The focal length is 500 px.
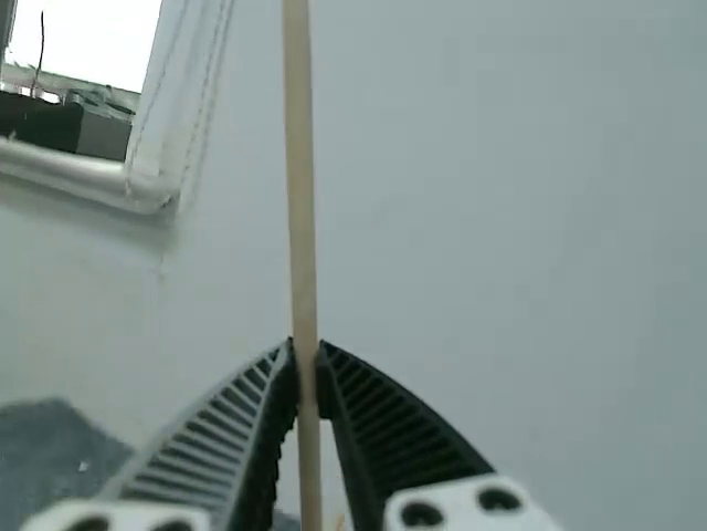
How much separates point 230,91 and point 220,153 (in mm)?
54

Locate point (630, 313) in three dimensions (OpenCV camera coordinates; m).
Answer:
(0.215, 0.034, 0.387)

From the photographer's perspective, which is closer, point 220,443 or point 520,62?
point 220,443

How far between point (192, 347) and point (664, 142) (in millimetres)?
431

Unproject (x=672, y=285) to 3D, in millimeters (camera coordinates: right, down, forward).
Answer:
(244, 13, 381)

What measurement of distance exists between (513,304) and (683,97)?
0.649ft

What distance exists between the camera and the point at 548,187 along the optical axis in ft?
1.290

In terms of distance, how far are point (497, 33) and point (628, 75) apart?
0.103 metres

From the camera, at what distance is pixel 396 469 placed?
0.084 meters

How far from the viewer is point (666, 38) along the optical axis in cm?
37.4

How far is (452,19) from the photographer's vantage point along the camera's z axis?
0.399m

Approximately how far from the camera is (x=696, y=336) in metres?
0.378

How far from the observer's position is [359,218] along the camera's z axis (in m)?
0.425

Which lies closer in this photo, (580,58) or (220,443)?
(220,443)

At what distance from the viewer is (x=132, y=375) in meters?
0.487

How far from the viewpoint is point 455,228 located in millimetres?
409

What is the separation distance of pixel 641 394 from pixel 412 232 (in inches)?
8.51

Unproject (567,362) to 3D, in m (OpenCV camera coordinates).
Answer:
(0.171, 0.073, 0.396)

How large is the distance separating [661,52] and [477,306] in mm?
235

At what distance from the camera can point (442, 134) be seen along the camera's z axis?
1.334 ft

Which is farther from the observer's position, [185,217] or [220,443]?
[185,217]
